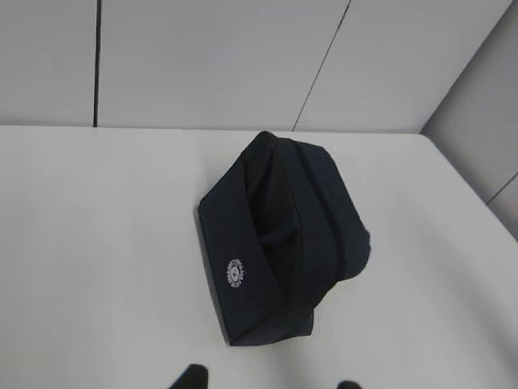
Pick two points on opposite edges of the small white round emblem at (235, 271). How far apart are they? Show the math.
True size ≈ 3.1 cm
Opposite edges: (235, 258), (235, 288)
Size in the image = 288 − 258 = 30 px
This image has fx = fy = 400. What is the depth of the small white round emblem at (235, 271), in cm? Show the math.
Distance = focal length × true size / size in the image = 400 × 3.1 / 30 = 41.3 cm
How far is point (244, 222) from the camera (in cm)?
43.8
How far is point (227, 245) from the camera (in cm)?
45.2
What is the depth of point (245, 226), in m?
0.435
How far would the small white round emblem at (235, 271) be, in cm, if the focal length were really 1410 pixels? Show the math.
Distance = focal length × true size / size in the image = 1410 × 3.1 / 30 = 145.7 cm
